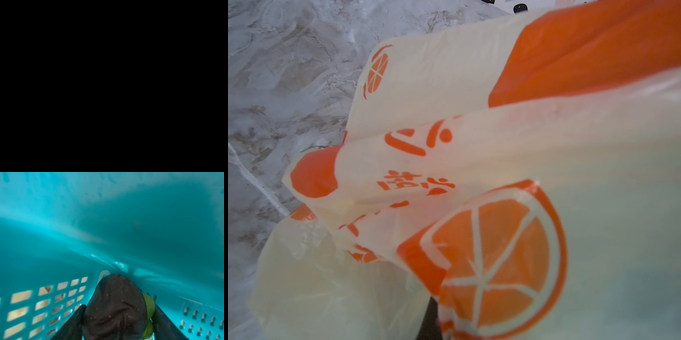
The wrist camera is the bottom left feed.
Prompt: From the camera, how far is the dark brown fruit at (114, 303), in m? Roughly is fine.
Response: 0.07 meters

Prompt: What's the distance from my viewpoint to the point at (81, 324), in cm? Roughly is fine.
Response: 7 centimeters

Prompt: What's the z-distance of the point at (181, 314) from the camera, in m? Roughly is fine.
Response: 0.10 meters

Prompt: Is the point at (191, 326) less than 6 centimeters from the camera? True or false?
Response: false

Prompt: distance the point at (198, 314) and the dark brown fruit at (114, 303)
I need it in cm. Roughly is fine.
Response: 10 centimeters

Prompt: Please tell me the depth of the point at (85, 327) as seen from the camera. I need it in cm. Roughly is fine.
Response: 7 centimeters

